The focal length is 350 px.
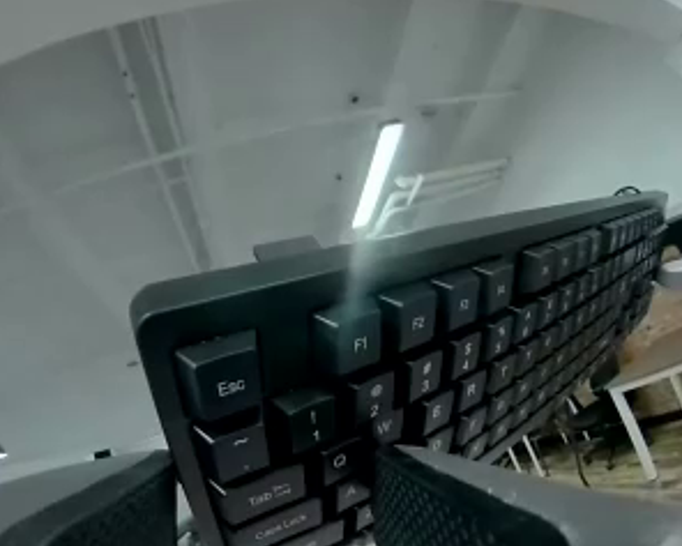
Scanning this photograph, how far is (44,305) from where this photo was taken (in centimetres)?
315.4

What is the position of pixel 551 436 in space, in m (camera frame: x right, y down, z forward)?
(2.680, 1.999, 3.948)

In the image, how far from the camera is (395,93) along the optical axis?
9.458 ft

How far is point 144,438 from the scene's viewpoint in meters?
6.495

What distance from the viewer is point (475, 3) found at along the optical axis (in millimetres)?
2347

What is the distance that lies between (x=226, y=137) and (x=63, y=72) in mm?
1257

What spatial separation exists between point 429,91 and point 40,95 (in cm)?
309.0

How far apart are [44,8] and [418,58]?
276.1 cm

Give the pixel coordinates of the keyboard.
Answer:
(468,325)

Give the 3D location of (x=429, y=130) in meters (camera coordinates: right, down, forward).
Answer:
(0.946, -1.474, 3.530)

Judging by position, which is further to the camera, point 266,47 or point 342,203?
point 342,203

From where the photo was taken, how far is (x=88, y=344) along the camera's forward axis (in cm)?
410.5

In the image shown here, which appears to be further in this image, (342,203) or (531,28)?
(342,203)

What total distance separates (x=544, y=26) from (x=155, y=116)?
3328mm

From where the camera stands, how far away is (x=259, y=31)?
6.455ft

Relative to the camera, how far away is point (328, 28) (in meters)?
2.157

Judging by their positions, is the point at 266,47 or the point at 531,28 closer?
the point at 266,47

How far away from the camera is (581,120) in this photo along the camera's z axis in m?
2.802
